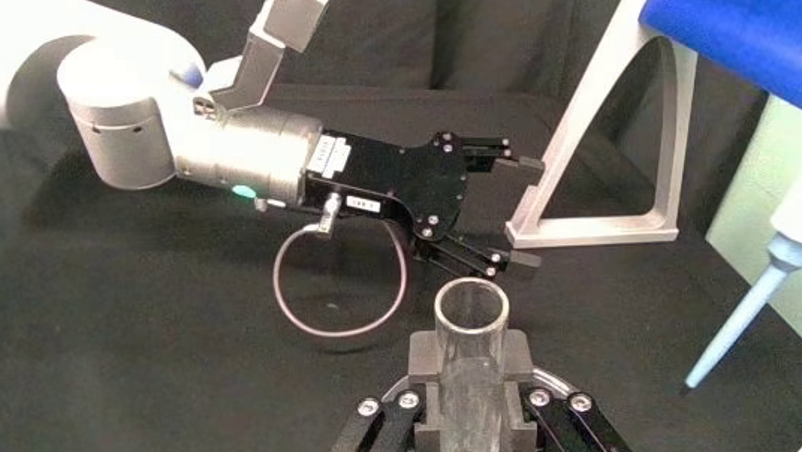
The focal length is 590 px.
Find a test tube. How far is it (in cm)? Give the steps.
Pixel: (470, 304)
Edge pixels: (439, 374), (503, 374)
Size in the image = 503 - 439 = 64 px
True size ≈ 1.5 cm
Depth = focal length * true size / size in the image = 590 * 1.5 / 64 = 13.8 cm
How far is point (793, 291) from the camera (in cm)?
82.1
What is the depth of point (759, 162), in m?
0.87
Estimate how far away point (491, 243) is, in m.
0.53
